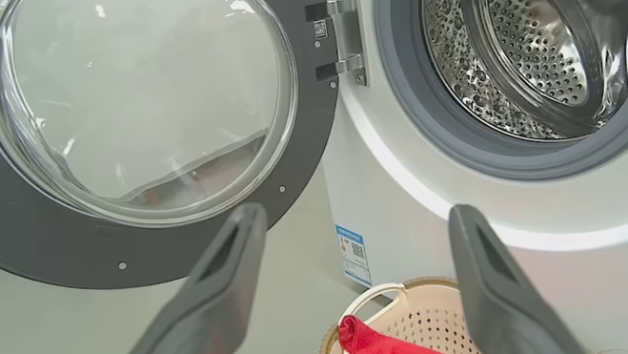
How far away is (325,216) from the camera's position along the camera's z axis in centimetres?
108.7

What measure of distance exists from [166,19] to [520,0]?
0.35 m

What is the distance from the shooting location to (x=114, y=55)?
0.41 m

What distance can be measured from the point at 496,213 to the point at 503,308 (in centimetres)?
47.3

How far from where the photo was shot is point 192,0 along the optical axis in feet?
1.42

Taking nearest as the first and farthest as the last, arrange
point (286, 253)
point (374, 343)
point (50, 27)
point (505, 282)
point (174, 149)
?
point (505, 282) < point (50, 27) < point (174, 149) < point (374, 343) < point (286, 253)

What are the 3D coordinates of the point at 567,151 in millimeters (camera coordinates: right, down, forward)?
(242, -26, 438)

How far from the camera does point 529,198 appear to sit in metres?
0.49

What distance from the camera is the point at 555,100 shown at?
1.606ft

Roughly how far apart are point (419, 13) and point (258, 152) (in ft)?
0.81

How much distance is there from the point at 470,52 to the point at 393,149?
0.15m

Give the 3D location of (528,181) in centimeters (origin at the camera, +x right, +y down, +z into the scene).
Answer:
(22.5, 0.4, 48.3)

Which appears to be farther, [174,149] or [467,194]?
[467,194]

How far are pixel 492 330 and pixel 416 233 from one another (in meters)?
0.54

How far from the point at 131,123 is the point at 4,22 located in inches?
4.67

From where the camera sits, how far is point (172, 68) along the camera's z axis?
1.439ft

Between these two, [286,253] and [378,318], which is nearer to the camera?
[378,318]

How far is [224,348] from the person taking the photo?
0.08 metres

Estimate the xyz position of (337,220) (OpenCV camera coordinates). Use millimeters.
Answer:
(34, 69, 737)

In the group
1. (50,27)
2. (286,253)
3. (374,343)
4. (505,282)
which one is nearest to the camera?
(505,282)

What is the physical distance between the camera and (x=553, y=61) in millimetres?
482

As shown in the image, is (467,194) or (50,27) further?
(467,194)

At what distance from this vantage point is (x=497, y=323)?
0.08 meters
